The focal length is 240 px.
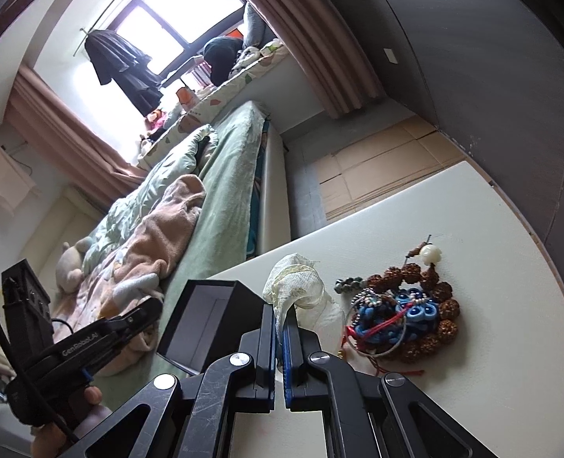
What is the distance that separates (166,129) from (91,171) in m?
0.81

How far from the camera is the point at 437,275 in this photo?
17.3cm

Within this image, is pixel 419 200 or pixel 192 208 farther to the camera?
pixel 192 208

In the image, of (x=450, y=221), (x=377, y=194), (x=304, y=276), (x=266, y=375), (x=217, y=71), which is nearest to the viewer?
(x=266, y=375)

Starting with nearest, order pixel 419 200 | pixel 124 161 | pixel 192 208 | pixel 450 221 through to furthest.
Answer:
pixel 450 221
pixel 419 200
pixel 192 208
pixel 124 161

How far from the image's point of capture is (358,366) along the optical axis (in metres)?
0.18

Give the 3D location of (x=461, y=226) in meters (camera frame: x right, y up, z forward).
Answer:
(0.180, 0.007, 0.194)

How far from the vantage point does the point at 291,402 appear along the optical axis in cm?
6.3

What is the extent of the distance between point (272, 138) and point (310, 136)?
0.39 meters

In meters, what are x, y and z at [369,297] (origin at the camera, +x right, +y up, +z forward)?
(0.071, -0.053, 0.179)

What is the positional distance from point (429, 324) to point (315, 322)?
4.22 inches

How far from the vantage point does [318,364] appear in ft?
0.23

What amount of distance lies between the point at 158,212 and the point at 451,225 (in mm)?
607

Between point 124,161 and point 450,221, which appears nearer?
point 450,221

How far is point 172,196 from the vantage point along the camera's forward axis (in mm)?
646

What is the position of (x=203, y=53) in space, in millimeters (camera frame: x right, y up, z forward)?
(-609, 1438, 1499)

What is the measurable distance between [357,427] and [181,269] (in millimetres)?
488

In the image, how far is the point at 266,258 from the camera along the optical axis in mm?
340

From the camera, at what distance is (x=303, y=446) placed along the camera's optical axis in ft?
0.48

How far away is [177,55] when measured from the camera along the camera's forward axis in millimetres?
1918

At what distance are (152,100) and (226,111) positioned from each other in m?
0.91

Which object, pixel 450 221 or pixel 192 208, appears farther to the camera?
pixel 192 208

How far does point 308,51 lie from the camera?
3.727ft
